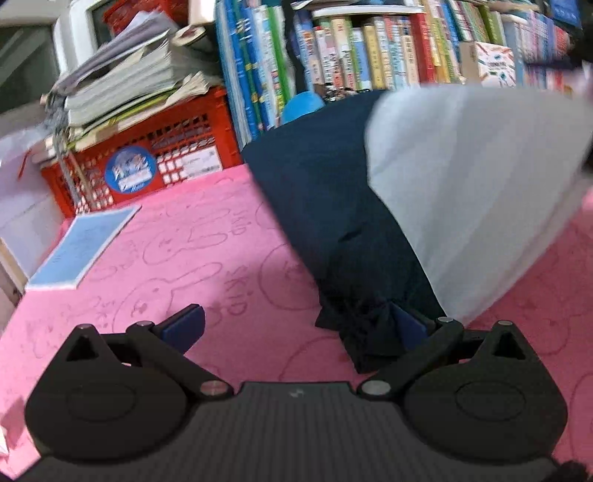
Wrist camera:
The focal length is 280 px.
Query: How far is the spot at pixel (x=251, y=342) from where the picture was taken, in cm? Answer in JSON.
Result: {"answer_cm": 15.9}
Query: Depth to the pink rabbit-printed cloth seen at (x=192, y=260), please. (Unit: cm) Answer in JSON.
Result: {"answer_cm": 24.1}
Query: What's the distance from my viewpoint to the spot at pixel (x=215, y=233), in cm? Answer in JSON.
Result: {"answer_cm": 27.2}
